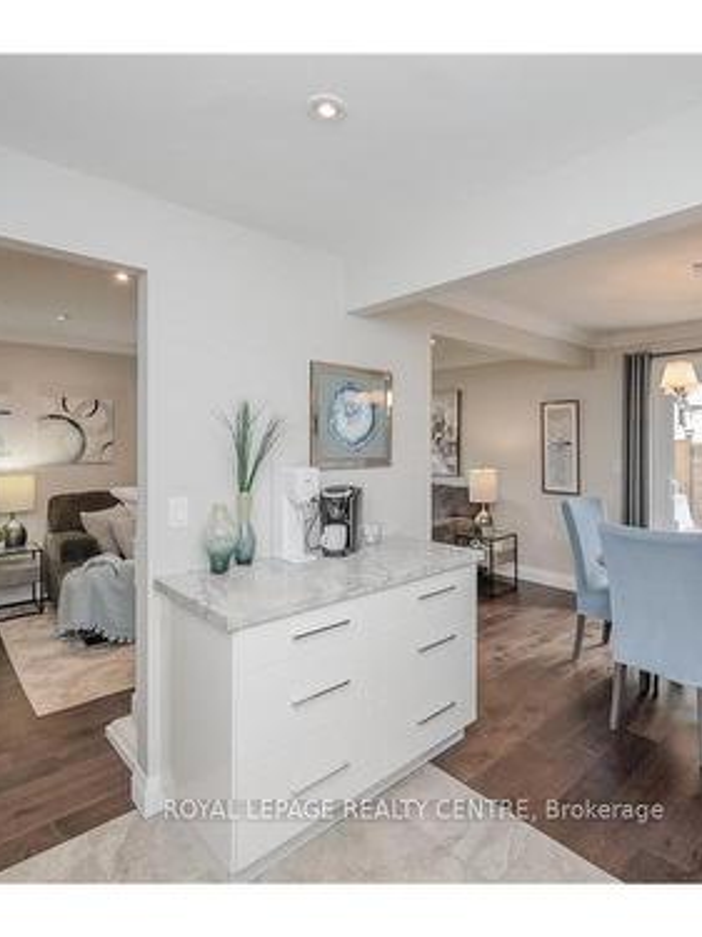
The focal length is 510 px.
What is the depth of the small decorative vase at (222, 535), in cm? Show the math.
Edges: (220, 504), (220, 574)
True span ≈ 28.4 cm
Span in the image = 574 - 504 = 70 px
Distance = focal length · true span / span in the image = 510 · 28.4 / 70 = 206.9 cm
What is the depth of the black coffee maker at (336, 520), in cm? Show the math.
Edges: (339, 484), (339, 555)
True span ≈ 33.2 cm
Span in the image = 555 - 484 = 71 px
Distance = focal length · true span / span in the image = 510 · 33.2 / 71 = 238.5 cm
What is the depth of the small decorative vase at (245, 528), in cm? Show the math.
Edges: (247, 491), (245, 565)
True span ≈ 31.7 cm
Span in the image = √((247 - 245)² + (565 - 491)²) = 74 px
Distance = focal length · true span / span in the image = 510 · 31.7 / 74 = 218.5 cm
